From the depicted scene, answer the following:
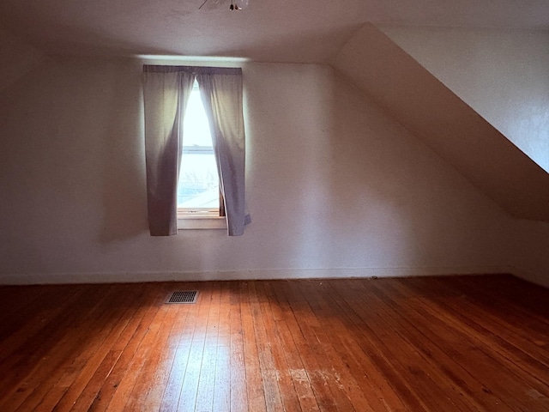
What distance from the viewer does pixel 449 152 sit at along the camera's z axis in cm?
378

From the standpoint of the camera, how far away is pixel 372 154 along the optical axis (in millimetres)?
4000

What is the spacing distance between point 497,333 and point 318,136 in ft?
7.59

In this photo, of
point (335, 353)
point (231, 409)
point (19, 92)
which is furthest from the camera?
point (19, 92)

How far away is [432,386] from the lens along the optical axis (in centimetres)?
205

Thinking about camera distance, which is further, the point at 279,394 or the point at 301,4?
the point at 301,4

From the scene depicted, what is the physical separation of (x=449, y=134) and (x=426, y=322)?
1.67 metres

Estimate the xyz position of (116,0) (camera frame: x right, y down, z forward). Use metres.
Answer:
(-1.01, -1.31, 2.45)

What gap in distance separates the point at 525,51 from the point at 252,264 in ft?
9.73

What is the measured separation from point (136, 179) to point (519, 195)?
366 cm

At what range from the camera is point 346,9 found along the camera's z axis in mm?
2586

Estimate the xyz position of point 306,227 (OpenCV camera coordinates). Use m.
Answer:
(0.34, 0.23, 4.00)

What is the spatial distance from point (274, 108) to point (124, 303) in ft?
7.53

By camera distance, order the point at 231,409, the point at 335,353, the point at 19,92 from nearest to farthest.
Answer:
the point at 231,409, the point at 335,353, the point at 19,92

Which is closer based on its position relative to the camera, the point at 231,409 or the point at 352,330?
the point at 231,409

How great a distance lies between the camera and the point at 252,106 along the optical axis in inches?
151

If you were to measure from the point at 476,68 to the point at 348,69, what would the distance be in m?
1.17

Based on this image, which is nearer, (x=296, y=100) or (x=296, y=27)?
(x=296, y=27)

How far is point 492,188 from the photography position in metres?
3.86

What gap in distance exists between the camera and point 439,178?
161 inches

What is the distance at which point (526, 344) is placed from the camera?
2.55 metres

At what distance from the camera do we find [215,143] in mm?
3707

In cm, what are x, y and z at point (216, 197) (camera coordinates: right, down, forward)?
(-60, -8, 399)
